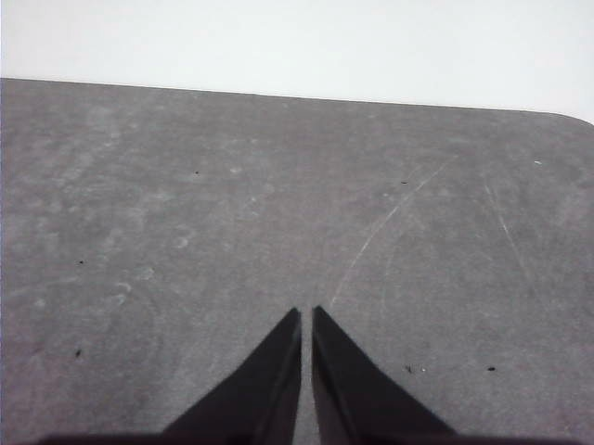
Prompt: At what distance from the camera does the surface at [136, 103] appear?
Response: 606 millimeters

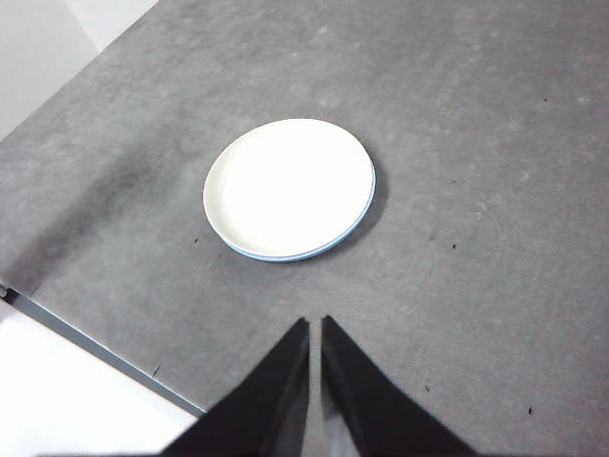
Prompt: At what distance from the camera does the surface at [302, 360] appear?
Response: 99 millimeters

